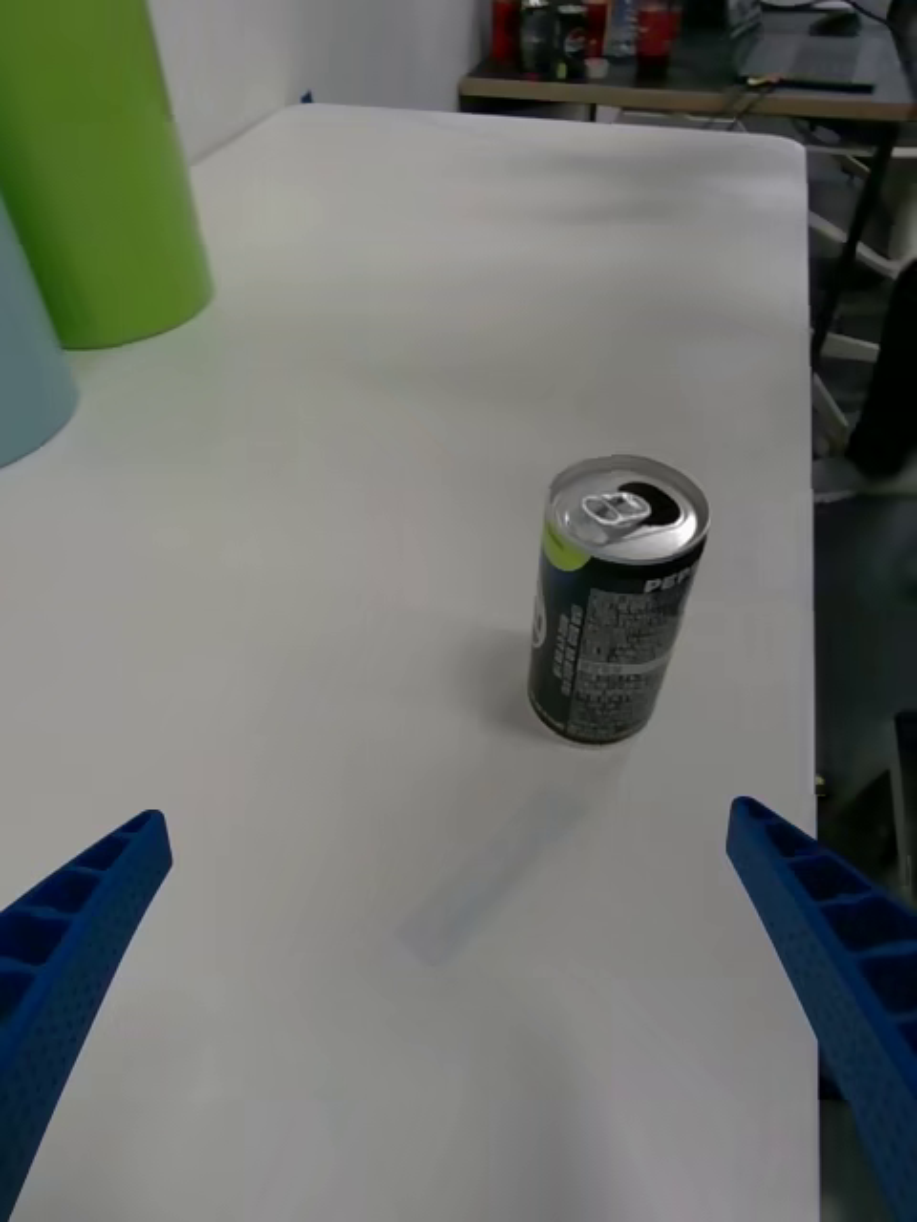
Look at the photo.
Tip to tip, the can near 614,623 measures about 0.110 m.
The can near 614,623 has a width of 0.049 m.
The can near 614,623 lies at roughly 0.242 m from the camera.
